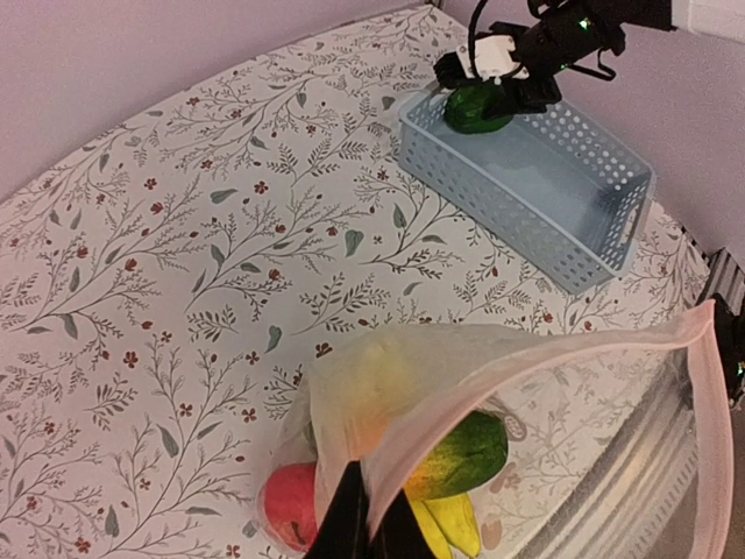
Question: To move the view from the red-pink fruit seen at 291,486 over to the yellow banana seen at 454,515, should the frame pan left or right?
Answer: right

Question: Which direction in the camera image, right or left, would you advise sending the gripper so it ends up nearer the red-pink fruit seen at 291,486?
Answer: left

